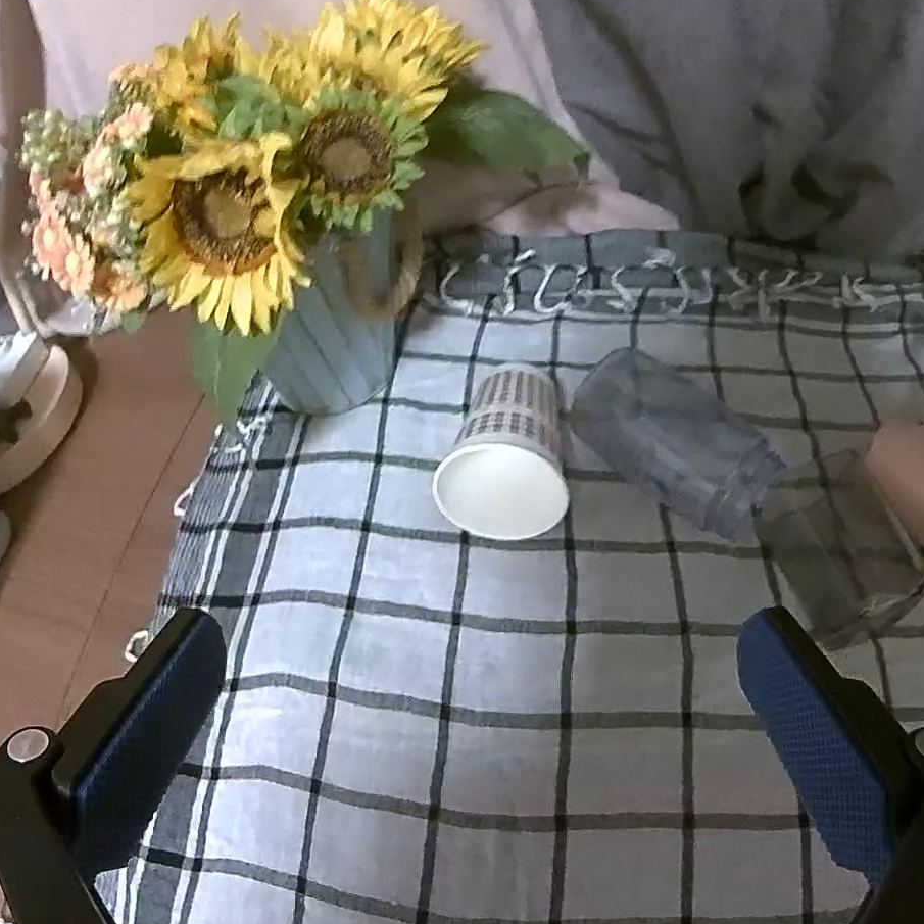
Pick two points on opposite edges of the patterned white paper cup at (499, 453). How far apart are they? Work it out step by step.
Real size ≈ 6.2 cm
Endpoints: (443, 459), (561, 448)
Size in the image = sqrt((561 - 443)^2 + (459 - 448)^2) = 119 px
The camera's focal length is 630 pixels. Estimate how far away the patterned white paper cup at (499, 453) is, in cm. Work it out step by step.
Depth = focal length * real size / size in the image = 630 * 6.2 / 119 = 32.8 cm
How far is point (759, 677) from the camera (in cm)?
9.6
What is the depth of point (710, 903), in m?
0.209
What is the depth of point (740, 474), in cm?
30.7
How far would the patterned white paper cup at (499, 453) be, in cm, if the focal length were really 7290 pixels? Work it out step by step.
Depth = focal length * real size / size in the image = 7290 * 6.2 / 119 = 379.8 cm
